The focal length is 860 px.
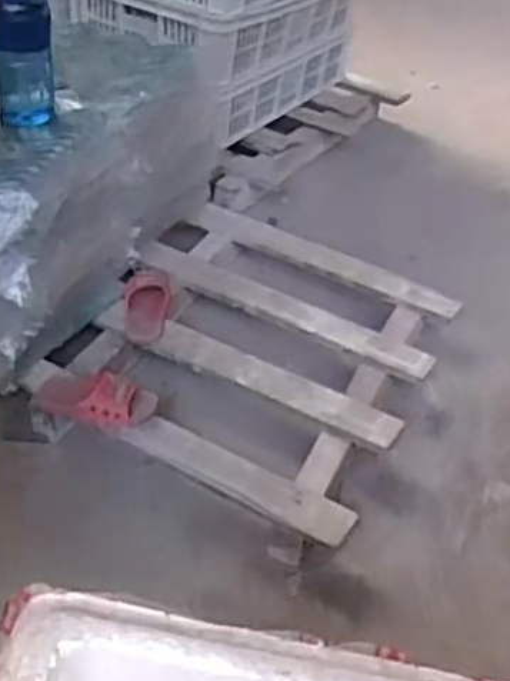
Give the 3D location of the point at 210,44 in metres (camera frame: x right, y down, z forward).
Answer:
(-0.085, -0.570, 1.634)

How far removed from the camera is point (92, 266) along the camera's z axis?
49.72 inches

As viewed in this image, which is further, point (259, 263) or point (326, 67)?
point (326, 67)

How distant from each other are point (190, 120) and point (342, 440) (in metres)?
0.622

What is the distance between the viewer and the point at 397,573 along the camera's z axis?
107.3 centimetres

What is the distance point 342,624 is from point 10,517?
1.435 feet

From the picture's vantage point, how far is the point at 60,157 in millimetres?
1078

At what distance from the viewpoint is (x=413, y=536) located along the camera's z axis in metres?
1.120

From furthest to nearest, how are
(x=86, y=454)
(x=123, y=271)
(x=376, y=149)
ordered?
(x=376, y=149)
(x=123, y=271)
(x=86, y=454)

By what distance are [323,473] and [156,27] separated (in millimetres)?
1020

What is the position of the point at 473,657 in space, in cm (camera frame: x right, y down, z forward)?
(24.5, 35.6, 98.6)

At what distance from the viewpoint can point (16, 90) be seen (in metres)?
1.137

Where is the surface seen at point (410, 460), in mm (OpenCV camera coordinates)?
(219, 168, 1220)

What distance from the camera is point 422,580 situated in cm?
107.1

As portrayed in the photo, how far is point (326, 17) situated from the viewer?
2.039m

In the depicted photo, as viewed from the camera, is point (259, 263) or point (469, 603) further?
point (259, 263)

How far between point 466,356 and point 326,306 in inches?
10.43

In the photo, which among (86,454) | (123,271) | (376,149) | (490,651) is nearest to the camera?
(490,651)

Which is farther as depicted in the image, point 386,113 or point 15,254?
point 386,113

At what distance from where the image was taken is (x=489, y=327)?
150.7 cm

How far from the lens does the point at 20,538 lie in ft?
3.555

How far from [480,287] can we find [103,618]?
1.312m

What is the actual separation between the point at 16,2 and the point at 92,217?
0.984 feet
